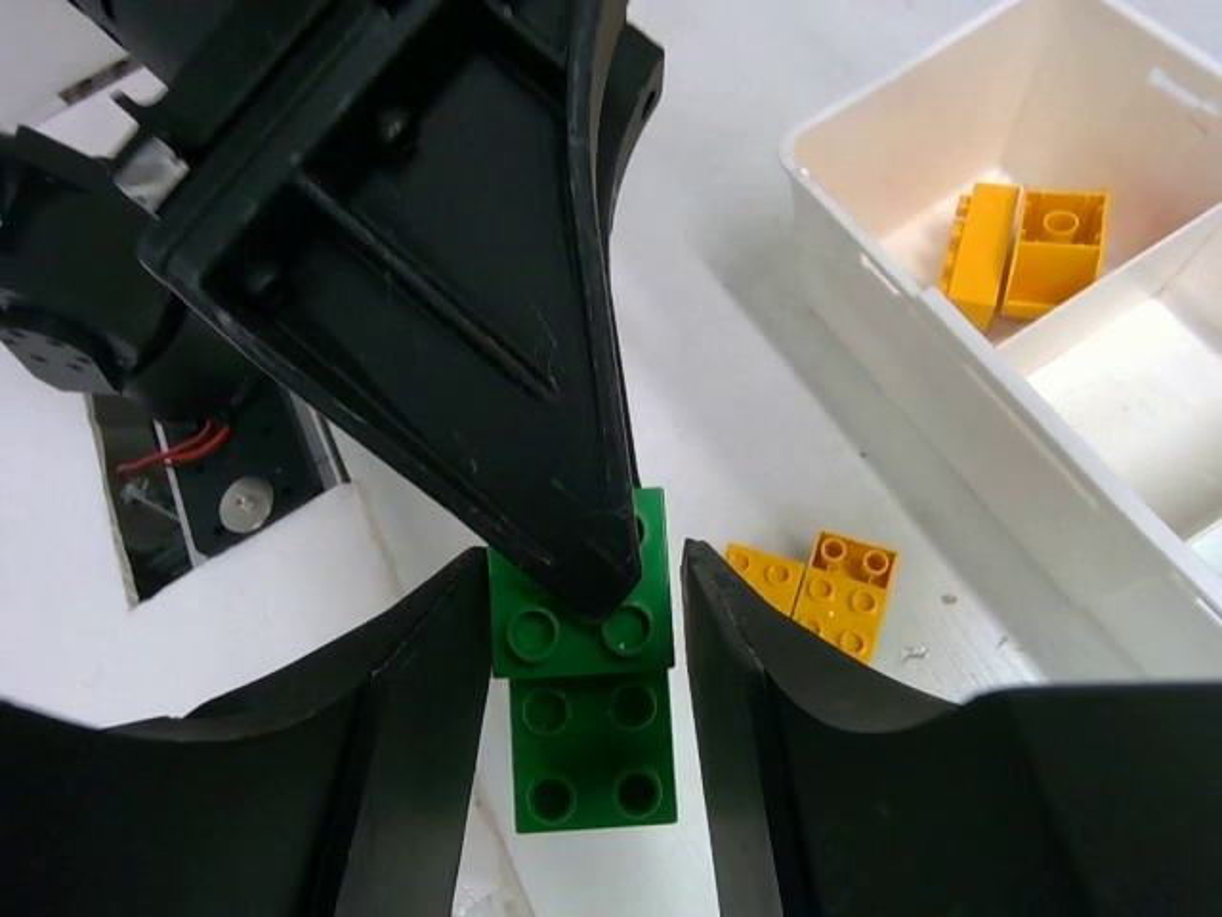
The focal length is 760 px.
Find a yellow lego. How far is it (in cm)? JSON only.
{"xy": [974, 276], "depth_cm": 31.6}
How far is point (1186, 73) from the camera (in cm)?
27.3
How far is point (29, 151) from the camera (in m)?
0.286
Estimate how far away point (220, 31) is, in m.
0.108
